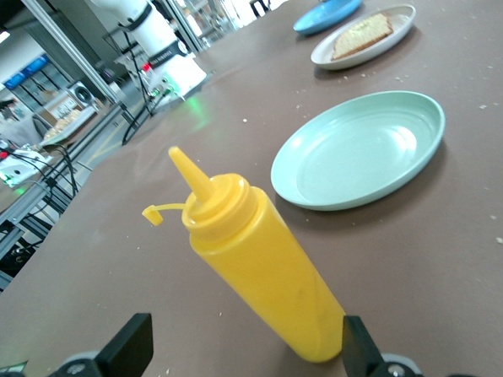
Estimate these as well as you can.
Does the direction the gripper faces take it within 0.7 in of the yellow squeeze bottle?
Nope
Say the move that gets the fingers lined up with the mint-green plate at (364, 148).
Jog 4.8 in to the right and 3.9 in up.
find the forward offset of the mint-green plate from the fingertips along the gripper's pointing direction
About 9.2 in along the axis.
